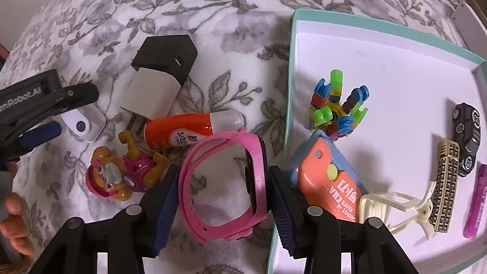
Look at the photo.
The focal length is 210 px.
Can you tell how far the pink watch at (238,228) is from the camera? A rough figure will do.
Roughly 0.10 meters from the viewpoint.
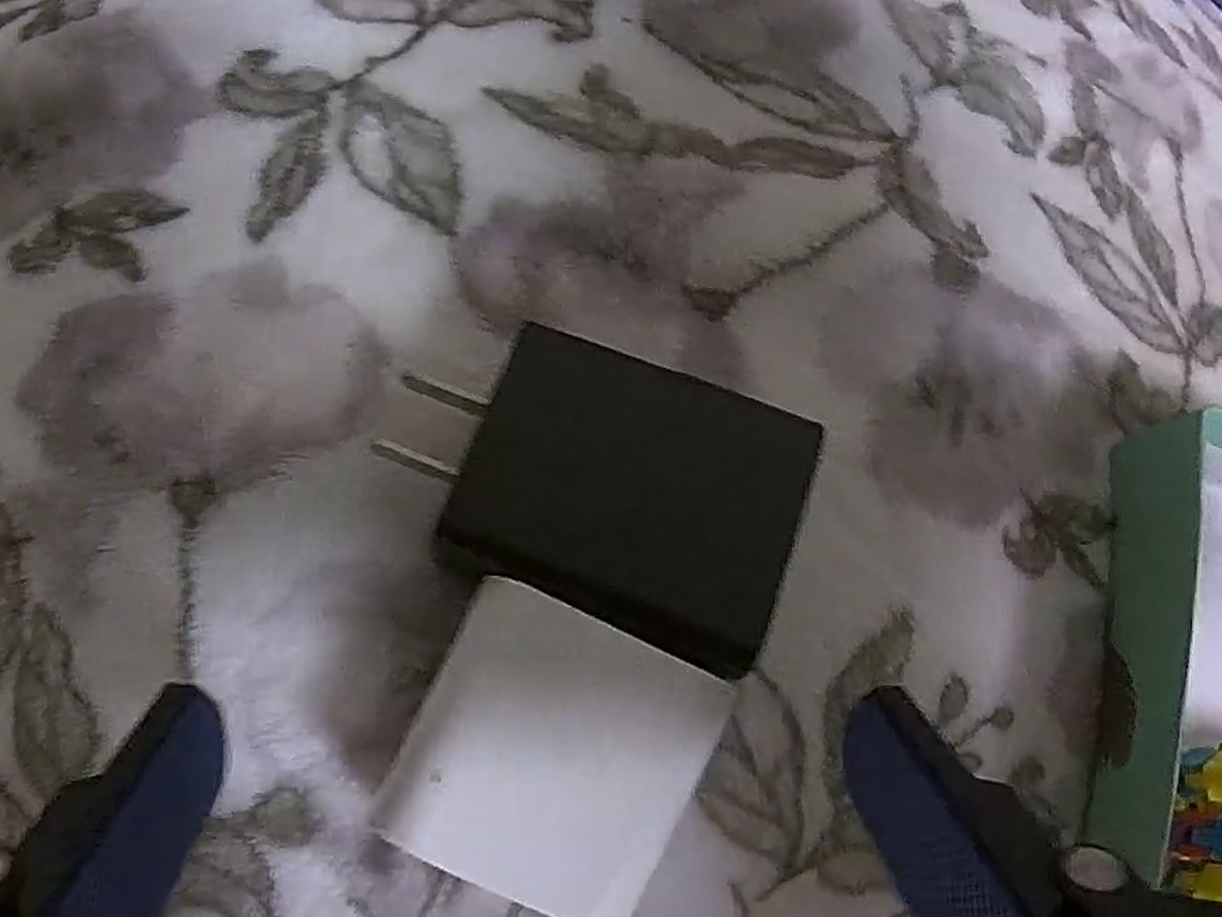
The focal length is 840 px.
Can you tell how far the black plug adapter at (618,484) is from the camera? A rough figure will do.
Roughly 0.12 meters from the viewpoint.
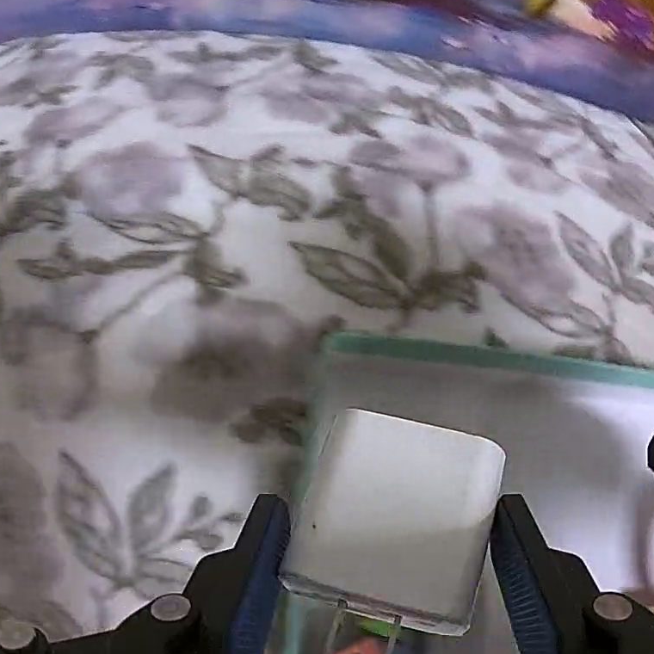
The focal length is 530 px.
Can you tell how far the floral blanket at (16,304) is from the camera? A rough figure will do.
Roughly 0.21 meters from the viewpoint.
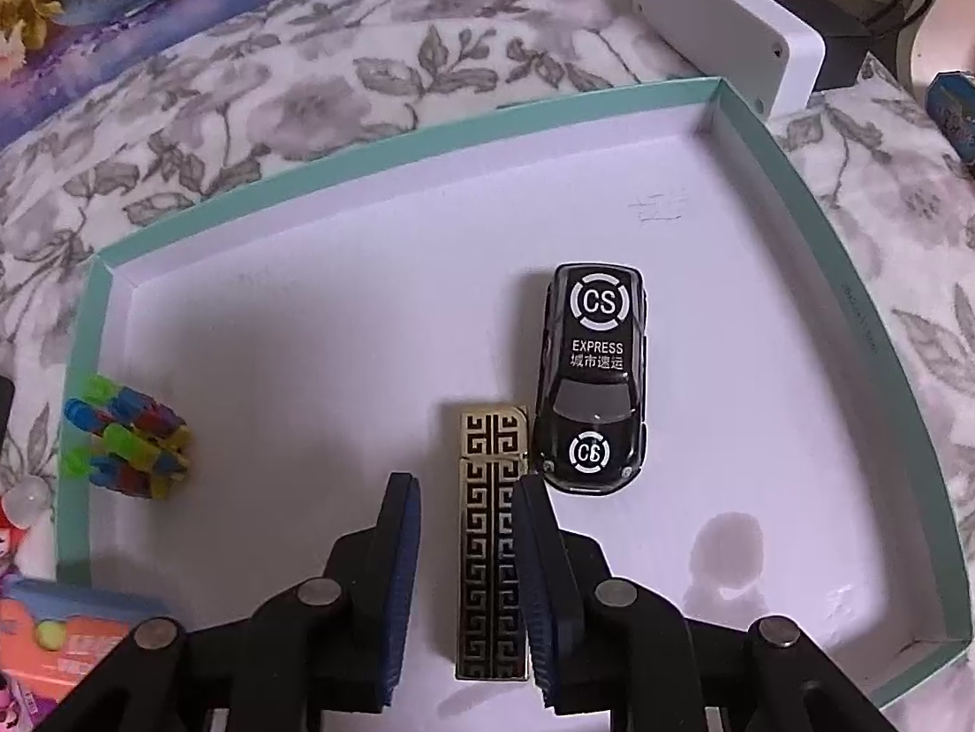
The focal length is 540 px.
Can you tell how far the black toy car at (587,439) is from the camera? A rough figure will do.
Roughly 0.15 meters from the viewpoint.
